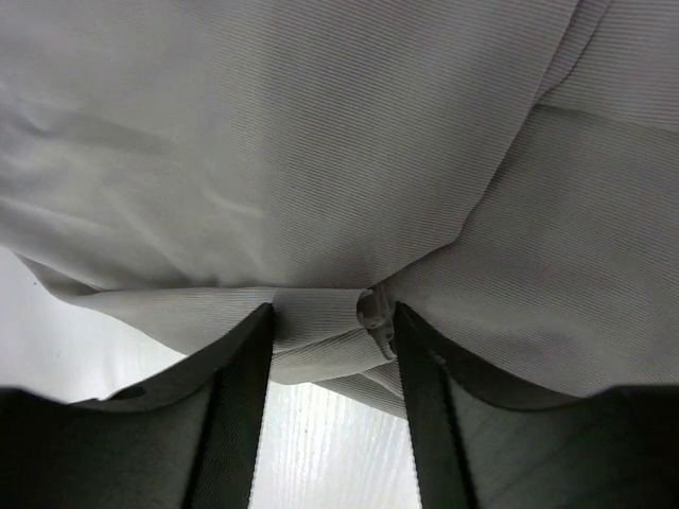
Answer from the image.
Operator: For the next grasp on the fabric seen at <213, 158>, shift left or shift right? Format: JSON
Robot: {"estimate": "left"}
Operator: the depth at the fabric seen at <213, 158>, in centimeters? Format: JSON
Robot: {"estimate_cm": 16.6}
